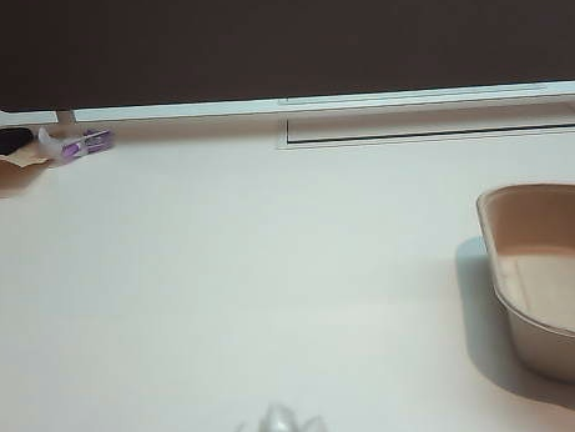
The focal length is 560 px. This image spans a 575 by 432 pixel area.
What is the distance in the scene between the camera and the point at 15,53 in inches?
31.54

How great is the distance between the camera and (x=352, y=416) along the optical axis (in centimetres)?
30.4

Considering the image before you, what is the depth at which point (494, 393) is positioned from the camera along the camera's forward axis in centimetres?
31.1

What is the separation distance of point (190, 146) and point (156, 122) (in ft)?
0.421

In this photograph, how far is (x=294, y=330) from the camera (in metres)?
0.377

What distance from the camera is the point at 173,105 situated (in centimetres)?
83.9

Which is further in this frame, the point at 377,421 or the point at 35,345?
the point at 35,345

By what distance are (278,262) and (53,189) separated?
0.312 m

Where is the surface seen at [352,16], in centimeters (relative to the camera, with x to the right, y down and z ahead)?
(8.6, -26.3, 76.4)

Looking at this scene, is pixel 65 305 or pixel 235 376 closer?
pixel 235 376

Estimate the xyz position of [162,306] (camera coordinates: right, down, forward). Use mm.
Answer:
(-91, 66, 413)

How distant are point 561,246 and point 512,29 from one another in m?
0.442

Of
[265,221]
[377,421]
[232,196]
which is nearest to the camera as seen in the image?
[377,421]

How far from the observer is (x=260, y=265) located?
455 millimetres

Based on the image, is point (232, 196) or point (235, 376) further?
point (232, 196)

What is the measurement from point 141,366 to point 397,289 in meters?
0.185

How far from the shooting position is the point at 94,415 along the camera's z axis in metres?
0.321

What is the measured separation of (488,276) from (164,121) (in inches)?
22.09

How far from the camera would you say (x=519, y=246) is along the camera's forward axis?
0.438m

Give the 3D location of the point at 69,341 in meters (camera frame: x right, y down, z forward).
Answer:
(-0.147, 0.085, 0.384)

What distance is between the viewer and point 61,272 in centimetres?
46.7

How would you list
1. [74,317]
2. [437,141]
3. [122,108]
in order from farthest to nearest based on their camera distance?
[122,108] → [437,141] → [74,317]

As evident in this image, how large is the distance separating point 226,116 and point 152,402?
1.856 ft
